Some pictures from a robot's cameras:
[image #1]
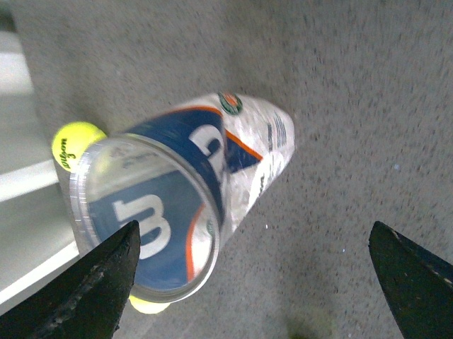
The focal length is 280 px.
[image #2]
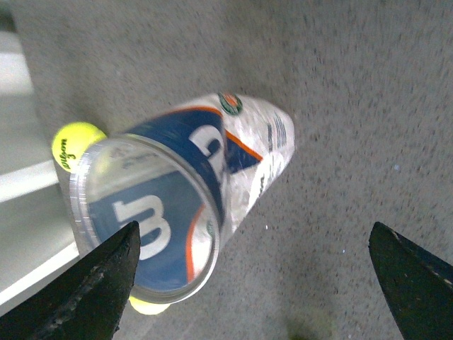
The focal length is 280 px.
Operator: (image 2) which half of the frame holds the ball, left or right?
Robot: Left.
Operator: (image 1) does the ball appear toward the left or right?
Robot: Left.
